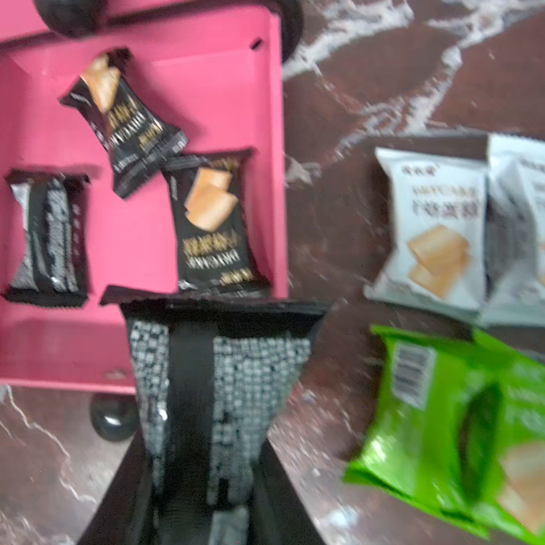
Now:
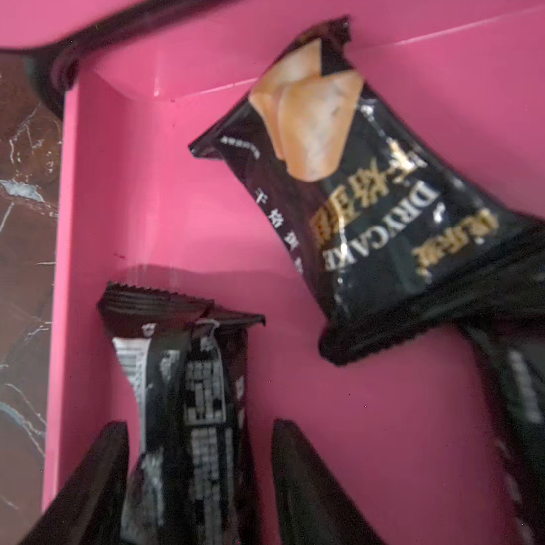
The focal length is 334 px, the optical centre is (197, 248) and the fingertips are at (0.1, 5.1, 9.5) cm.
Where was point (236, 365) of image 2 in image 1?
[75, 199]
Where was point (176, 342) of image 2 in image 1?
[42, 179]
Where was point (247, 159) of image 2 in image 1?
[86, 107]
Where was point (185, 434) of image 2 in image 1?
[46, 226]
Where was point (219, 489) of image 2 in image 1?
[63, 250]
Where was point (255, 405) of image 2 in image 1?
[87, 222]
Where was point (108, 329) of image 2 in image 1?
[9, 184]
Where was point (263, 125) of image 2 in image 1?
[89, 89]
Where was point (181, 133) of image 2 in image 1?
[55, 93]
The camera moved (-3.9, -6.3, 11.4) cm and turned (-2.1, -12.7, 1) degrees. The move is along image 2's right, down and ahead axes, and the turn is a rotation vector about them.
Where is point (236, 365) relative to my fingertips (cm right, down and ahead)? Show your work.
Match in image 1: (75, 199)
Lens distortion: small, but non-square pixels can throw off triangulation
Depth by eye ~ 9.2 cm
Right of the camera ~ 1.1 cm
Down from the camera ~ 3.0 cm
Offset = (right, down, depth) - fingertips = (1.1, 3.0, 9.2) - (0.1, 5.1, 9.5) = (1.0, -2.1, -0.3) cm
Between the fingers? no
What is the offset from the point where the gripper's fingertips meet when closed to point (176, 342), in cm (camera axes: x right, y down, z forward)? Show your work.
Match in image 1: (42, 179)
Lens distortion: small, but non-square pixels can throw off triangulation
Depth by eye ~ 8.3 cm
Right of the camera = (x - centre x) * depth / focal length = (176 - 197) * 8.3 / 334 = -0.5 cm
Down from the camera = (y - centre y) * depth / focal length = (342 - 248) * 8.3 / 334 = 2.3 cm
Offset = (right, down, depth) - fingertips = (-0.5, 2.3, 8.3) - (0.1, 5.1, 9.5) = (-0.6, -2.8, -1.2) cm
Between the fingers? no
